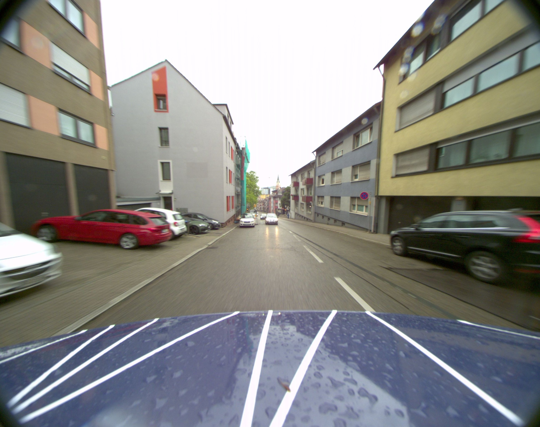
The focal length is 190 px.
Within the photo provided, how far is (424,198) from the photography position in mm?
10235

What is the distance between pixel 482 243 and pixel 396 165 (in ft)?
29.3

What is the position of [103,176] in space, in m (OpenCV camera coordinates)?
(-9.57, -2.21, 10.80)

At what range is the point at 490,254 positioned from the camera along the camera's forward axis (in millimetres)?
4218

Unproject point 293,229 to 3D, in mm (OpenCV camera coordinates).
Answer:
(2176, 1309, 18475)

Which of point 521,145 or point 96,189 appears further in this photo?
point 96,189

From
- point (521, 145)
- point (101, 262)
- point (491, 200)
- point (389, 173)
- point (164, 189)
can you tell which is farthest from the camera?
point (164, 189)

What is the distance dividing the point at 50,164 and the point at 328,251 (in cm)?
1234

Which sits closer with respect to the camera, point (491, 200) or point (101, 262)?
point (101, 262)

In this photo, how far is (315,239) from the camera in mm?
11693

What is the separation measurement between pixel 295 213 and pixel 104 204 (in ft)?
119

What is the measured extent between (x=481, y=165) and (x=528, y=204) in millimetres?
1924

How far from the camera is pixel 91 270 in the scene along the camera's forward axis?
17.5 feet

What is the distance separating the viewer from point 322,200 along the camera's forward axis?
25.9m

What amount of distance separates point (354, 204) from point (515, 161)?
10.9m

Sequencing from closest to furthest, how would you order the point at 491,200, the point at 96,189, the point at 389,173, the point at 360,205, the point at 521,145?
the point at 521,145 < the point at 491,200 < the point at 96,189 < the point at 389,173 < the point at 360,205

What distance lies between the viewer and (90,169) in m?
9.97

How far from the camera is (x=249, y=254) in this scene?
770 centimetres

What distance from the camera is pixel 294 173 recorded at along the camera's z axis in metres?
44.2

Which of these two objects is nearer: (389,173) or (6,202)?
(6,202)

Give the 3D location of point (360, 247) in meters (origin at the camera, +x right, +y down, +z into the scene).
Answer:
(4.32, 1.53, 9.17)

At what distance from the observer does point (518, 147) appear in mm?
6528

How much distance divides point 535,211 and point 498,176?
1453mm
